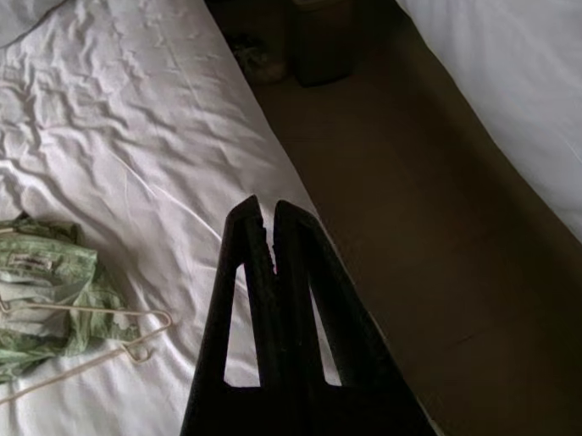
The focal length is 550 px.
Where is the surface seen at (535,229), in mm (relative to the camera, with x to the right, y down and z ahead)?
(585, 30, 1386)

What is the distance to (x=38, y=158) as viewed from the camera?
0.85 m

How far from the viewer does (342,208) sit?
58.15 inches

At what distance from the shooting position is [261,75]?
1.71 m

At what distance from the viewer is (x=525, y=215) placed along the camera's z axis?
4.627 feet

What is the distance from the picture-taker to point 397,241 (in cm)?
140.7

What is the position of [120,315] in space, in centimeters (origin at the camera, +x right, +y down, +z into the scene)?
(-22.2, 12.6, 68.1)

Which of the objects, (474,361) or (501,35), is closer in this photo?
(501,35)

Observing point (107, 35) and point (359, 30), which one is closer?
point (107, 35)

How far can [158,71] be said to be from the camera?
3.053ft

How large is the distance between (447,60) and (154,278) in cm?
85.7

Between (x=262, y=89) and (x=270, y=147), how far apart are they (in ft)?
3.13

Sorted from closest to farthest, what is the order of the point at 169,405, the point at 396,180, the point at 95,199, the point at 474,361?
the point at 169,405 < the point at 95,199 < the point at 474,361 < the point at 396,180

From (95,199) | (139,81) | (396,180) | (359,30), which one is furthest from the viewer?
(359,30)

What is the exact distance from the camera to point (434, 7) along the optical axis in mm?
1220

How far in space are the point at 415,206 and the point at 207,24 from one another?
729 millimetres

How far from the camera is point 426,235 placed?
1410 millimetres

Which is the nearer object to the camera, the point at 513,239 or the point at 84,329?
the point at 84,329

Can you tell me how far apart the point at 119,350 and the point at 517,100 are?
0.84 m

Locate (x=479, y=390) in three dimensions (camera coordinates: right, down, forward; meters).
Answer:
(0.394, 0.366, 1.183)

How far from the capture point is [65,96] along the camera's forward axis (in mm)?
922

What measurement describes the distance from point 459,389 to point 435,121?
765mm

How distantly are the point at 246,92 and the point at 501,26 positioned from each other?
482mm
